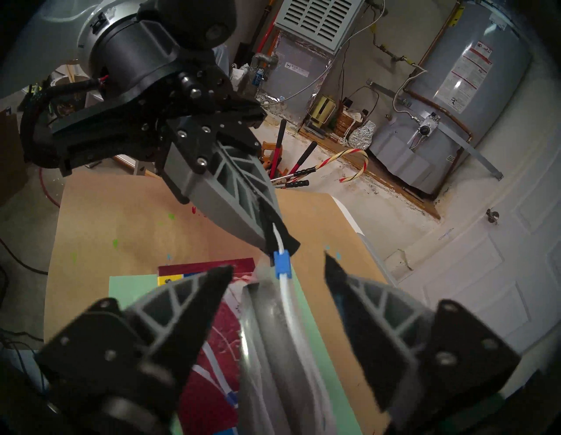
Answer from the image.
Q: Between the point at <340, 376> and the zipper at <282, 263>, which is further from where the shot was taken?
A: the point at <340, 376>
Q: Tell me the distance from the viewpoint to the point at <467, 307>. Measure in cm.
A: approximately 89.8 cm
Q: Can you tell how far the point at <432, 86> is from the camera (cm)?
A: approximately 110.2 cm
Q: I want to know how far the point at <128, 30> is from the camera. Measure in cm.
A: approximately 9.6 cm
Q: Find the distance between the point at <429, 372> and the camera. Measure in cm.
A: approximately 4.8 cm
Q: Between the zipper at <282, 263> and the point at <429, 372>, what's the distance (cm)?
A: approximately 8.0 cm
